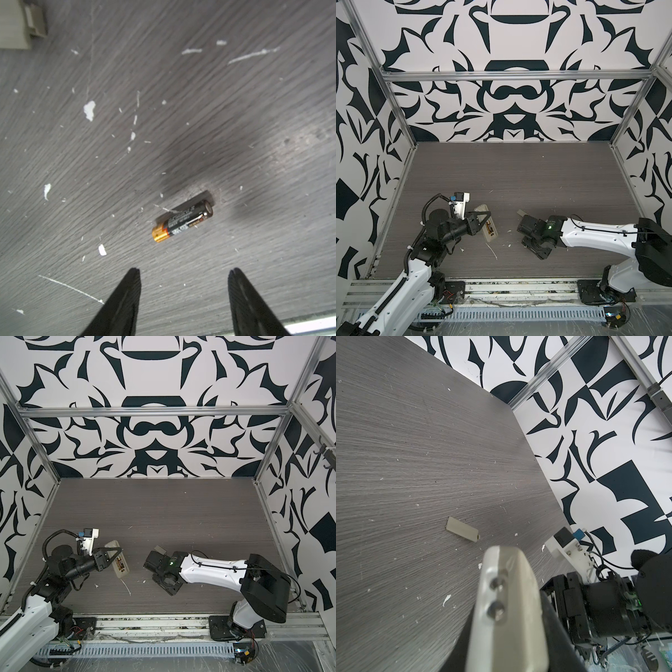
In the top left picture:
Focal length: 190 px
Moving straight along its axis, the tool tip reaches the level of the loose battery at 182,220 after 3.2 centimetres.
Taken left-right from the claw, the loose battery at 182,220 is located 0.1 centimetres left.
